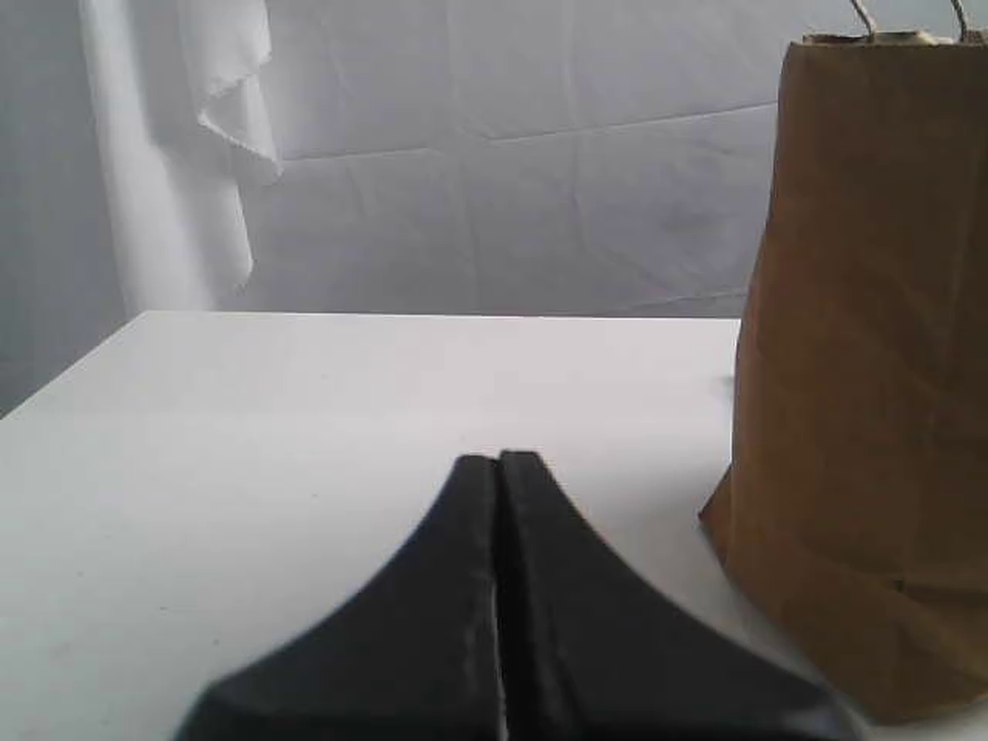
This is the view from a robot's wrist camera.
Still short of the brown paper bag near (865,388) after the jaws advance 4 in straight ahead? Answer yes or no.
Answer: Yes.
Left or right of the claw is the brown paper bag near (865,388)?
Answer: The answer is right.
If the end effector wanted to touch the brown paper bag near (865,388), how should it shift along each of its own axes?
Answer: The gripper should go 5.2 in right, 1.7 in down and 6.0 in forward.
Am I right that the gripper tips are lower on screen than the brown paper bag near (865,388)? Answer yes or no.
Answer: Yes.
